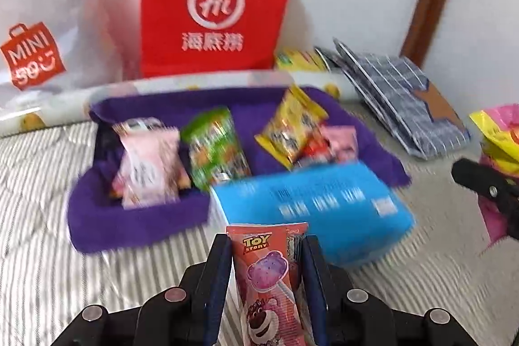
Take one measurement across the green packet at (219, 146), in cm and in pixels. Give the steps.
Real size ≈ 4.8 cm
Endpoints: (190, 156), (238, 140)
Size in pixels = √((238 − 190)² + (156 − 140)²) = 51 px
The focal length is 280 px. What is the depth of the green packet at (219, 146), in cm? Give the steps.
Depth = focal length × real size / size in pixels = 280 × 4.8 / 51 = 26.4 cm
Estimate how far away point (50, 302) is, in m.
0.153
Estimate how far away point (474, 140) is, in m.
0.540
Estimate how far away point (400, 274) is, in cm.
23.4
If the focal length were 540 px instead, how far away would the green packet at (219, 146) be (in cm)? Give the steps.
Depth = focal length × real size / size in pixels = 540 × 4.8 / 51 = 50.8 cm
